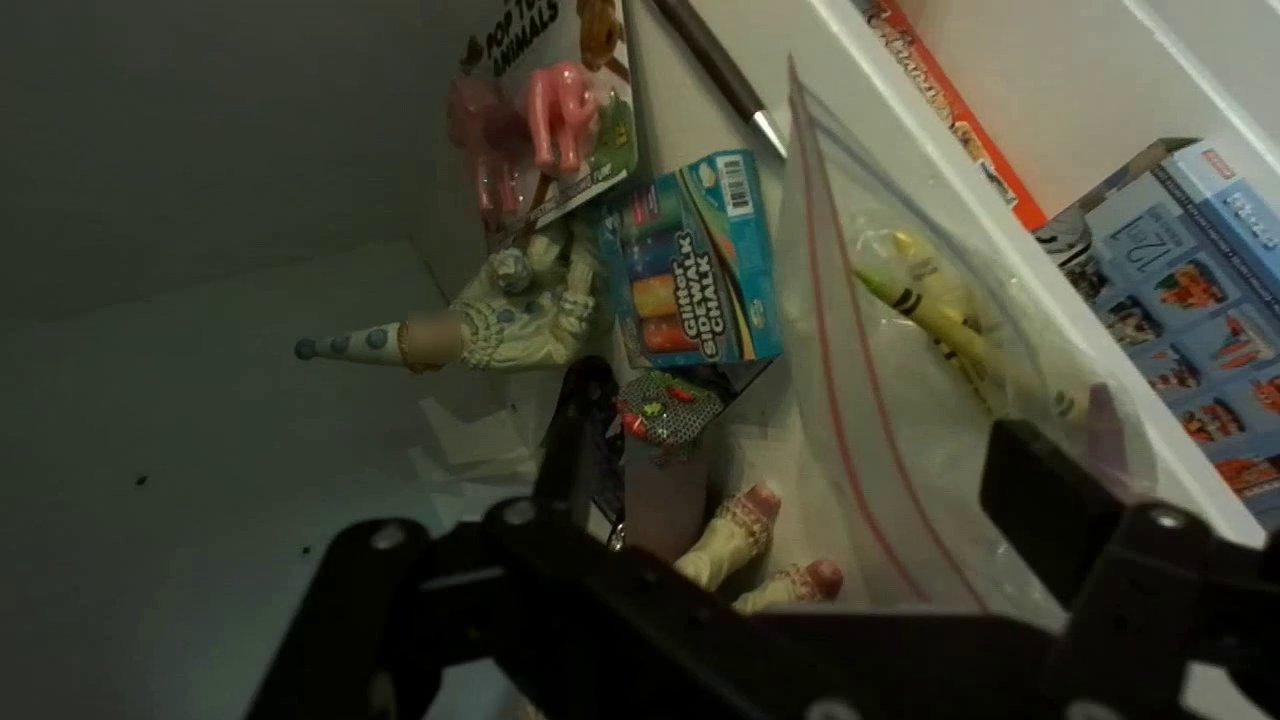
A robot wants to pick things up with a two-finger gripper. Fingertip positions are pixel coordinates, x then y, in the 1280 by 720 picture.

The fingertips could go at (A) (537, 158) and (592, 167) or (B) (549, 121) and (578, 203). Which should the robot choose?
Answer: A

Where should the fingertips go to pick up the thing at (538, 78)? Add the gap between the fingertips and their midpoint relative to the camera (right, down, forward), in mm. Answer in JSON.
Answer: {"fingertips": [[522, 65], [574, 186]], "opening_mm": 63, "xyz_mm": [-48, -117, 363]}

